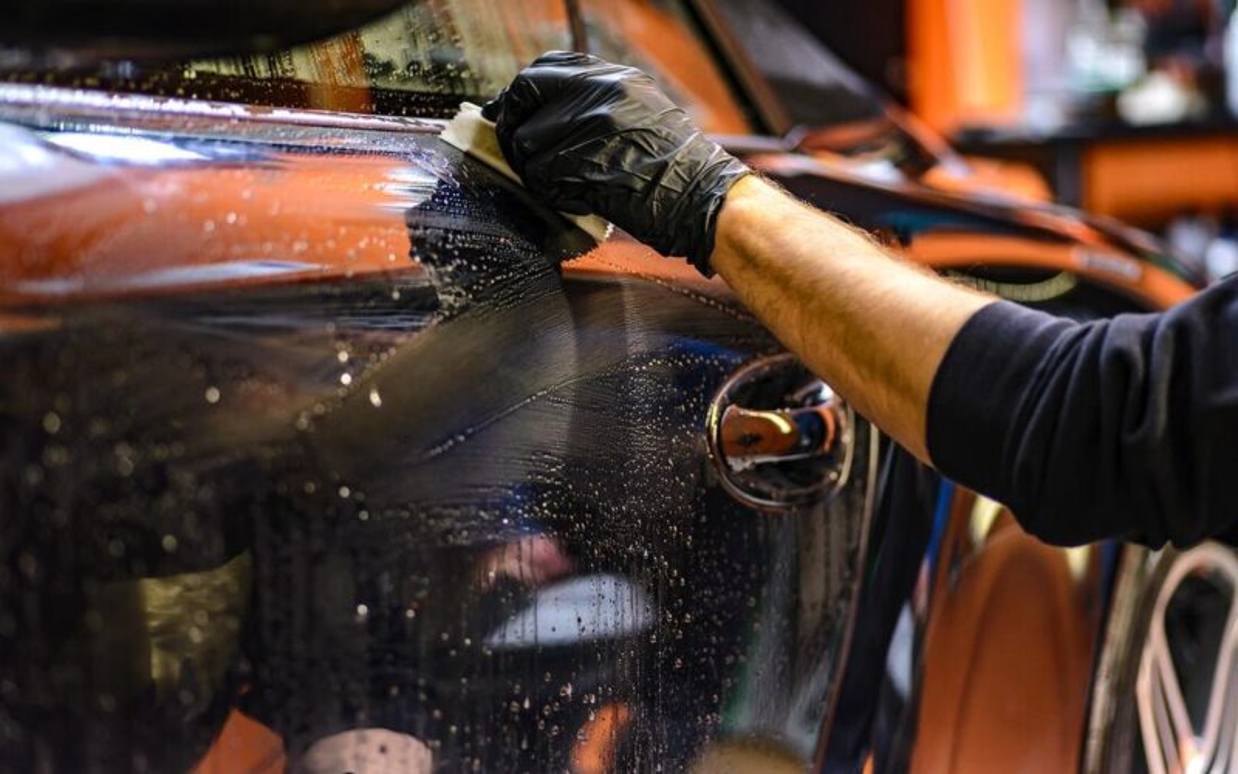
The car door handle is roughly 0.09 meters across.
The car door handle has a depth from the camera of 1.24 meters.
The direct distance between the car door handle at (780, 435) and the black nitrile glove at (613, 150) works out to 0.18 meters.
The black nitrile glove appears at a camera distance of 1.21 meters.
